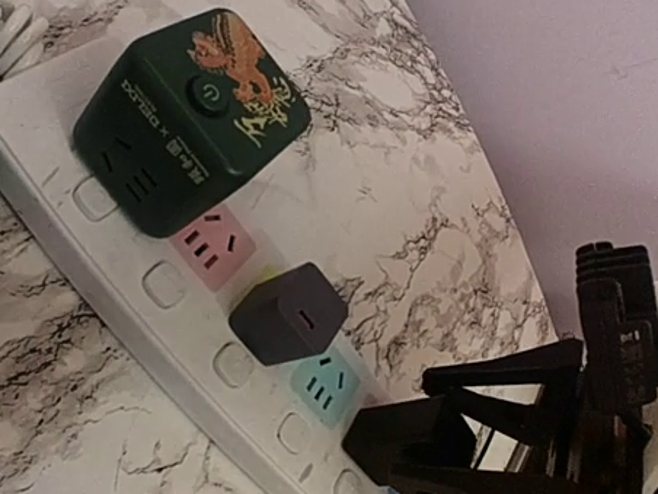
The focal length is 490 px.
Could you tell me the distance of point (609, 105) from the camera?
1.542 ft

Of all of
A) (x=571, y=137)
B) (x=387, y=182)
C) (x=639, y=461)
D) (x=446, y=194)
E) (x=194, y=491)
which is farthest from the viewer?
(x=571, y=137)

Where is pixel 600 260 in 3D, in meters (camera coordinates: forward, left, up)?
(0.139, -0.086, -0.003)

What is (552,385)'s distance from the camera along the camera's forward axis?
0.671ft

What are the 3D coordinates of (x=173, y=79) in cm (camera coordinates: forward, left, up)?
(13.4, 4.5, 4.9)

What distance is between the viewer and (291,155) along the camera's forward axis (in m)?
0.297

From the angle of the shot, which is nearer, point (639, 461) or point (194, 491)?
point (639, 461)

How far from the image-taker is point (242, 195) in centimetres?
25.9

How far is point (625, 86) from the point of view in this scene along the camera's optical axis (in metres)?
0.452

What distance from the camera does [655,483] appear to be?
0.151 meters

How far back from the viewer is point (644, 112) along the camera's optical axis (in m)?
0.450

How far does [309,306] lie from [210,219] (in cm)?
5.8

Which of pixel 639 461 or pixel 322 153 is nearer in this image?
pixel 639 461

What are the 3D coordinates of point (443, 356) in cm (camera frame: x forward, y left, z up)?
(35.1, -8.5, -8.0)

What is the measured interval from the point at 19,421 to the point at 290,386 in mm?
113

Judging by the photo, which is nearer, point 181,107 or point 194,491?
point 181,107

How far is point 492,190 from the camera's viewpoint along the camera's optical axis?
51.8cm

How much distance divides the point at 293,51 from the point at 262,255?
7.24 inches

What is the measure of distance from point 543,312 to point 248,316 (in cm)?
45.0

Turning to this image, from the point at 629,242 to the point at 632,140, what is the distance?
119 mm

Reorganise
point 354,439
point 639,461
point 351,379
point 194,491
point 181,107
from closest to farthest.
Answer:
point 181,107, point 639,461, point 194,491, point 354,439, point 351,379

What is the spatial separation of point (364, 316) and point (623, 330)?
0.188 metres

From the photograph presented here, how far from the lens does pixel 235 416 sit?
0.182 metres
